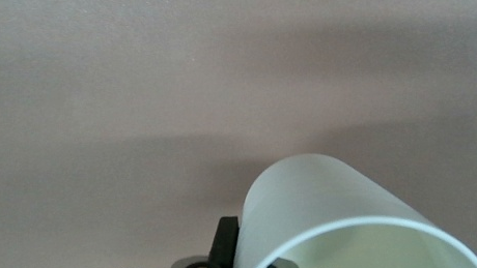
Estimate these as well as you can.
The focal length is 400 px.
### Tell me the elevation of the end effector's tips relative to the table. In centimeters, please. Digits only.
9.0

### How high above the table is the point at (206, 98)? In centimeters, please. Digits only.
0.0

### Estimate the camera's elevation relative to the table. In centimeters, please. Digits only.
23.8

